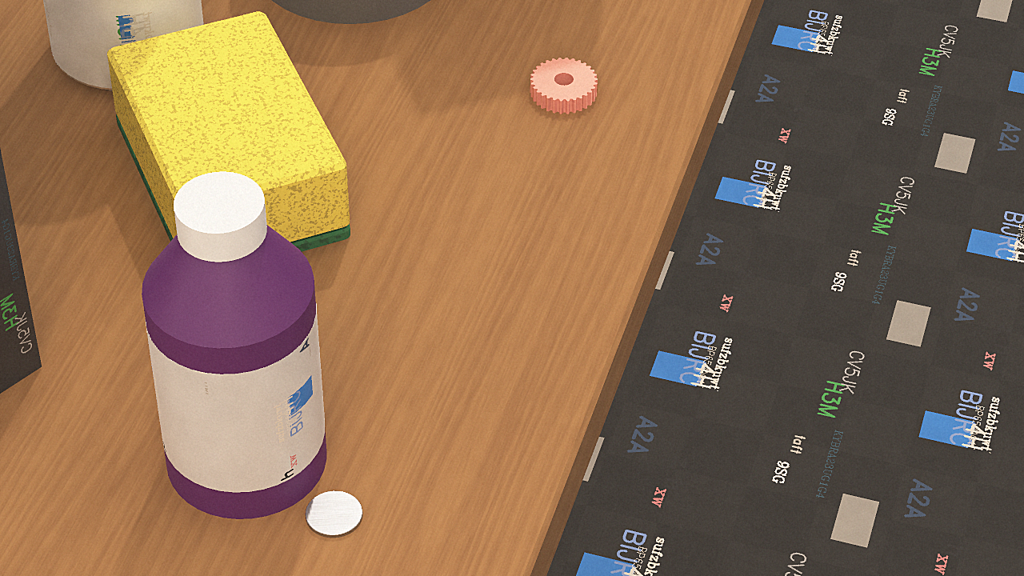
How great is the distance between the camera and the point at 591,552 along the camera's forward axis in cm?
173.7

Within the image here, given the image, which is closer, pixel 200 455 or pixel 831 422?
pixel 200 455

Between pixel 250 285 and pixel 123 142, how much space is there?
0.753 ft

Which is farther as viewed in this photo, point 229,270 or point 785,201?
point 785,201

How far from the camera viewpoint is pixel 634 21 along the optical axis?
1.090 meters

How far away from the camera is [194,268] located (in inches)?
32.38

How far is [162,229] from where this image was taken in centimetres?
99.6

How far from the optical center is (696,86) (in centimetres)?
106.0

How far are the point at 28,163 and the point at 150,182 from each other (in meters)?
0.060

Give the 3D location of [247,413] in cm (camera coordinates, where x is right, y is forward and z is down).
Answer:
(-9.1, 85.0, 4.3)

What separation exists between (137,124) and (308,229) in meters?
0.081

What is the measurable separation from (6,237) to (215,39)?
0.165 meters

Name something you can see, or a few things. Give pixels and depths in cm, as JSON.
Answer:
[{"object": "sponge", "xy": [230, 125], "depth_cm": 97.9}, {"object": "coin", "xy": [334, 514], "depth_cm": 88.9}]

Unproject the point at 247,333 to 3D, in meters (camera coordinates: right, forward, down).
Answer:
(-0.088, 0.827, 0.015)

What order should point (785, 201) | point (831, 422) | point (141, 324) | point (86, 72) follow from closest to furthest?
point (141, 324)
point (86, 72)
point (831, 422)
point (785, 201)

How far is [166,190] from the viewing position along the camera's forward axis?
96.2 cm

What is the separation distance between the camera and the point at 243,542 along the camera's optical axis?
34.73 inches

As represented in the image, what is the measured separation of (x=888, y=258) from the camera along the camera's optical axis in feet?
6.385
